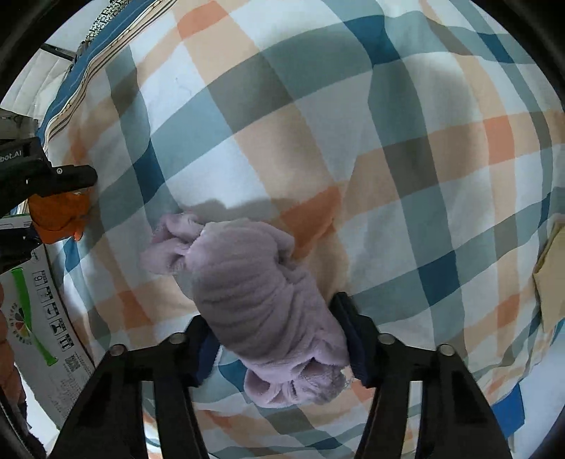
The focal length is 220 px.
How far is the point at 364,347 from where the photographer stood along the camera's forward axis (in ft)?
0.23

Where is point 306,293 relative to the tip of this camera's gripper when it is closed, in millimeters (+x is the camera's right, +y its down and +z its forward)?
(10, -14, -40)

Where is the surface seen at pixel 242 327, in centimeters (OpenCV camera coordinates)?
(-1.4, 3.4, 7.7)

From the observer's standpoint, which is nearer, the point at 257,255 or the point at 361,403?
the point at 257,255

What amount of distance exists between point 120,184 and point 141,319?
88 mm

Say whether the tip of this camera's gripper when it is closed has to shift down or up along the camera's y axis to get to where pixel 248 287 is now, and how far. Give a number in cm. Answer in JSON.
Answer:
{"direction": "up", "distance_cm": 1.8}

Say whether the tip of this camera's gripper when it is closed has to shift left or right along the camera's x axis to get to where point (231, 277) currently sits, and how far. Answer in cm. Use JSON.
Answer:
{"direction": "left", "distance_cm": 2.0}

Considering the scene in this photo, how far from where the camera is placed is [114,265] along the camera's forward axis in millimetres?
112

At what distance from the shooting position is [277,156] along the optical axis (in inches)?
3.32

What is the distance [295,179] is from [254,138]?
0.02m

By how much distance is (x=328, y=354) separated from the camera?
0.256ft

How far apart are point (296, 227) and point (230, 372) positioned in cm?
10.1

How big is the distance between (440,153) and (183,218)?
13.3cm

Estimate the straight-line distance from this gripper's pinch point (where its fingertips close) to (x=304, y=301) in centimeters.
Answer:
4.6

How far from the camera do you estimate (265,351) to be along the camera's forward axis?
76mm

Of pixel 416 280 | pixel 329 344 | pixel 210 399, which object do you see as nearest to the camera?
pixel 329 344

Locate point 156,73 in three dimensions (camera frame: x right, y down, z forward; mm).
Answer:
(-71, -95, 81)

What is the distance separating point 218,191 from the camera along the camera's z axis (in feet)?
0.30

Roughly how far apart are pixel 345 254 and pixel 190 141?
9.1 centimetres

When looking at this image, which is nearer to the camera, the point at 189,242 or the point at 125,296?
the point at 189,242

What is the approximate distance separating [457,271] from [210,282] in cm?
13.6

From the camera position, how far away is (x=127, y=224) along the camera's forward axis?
106 mm

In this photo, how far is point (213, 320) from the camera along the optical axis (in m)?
0.08

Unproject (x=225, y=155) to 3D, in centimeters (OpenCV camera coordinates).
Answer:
(-2.4, -3.6, 8.7)

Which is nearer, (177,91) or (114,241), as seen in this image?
(177,91)

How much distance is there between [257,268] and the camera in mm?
83

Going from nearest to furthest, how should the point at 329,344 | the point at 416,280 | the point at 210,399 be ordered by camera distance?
1. the point at 329,344
2. the point at 416,280
3. the point at 210,399
